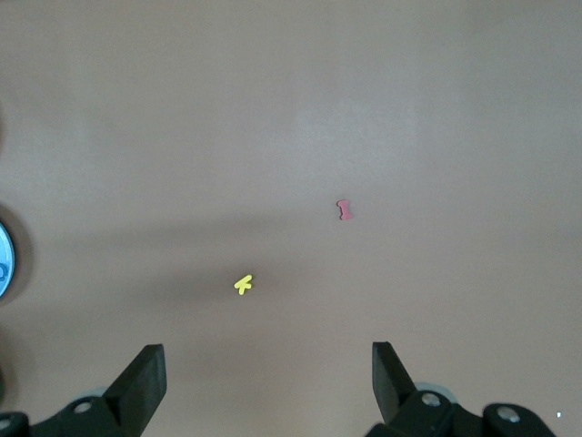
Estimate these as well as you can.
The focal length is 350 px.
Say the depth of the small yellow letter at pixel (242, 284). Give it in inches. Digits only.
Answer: 23.4
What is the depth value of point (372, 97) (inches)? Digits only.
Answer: 22.1
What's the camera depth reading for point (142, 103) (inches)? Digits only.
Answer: 22.1
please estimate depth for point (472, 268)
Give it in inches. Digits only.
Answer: 23.5
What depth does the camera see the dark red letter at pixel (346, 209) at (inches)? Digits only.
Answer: 22.9
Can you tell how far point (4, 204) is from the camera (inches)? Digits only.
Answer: 22.9
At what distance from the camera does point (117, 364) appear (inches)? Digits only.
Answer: 24.3
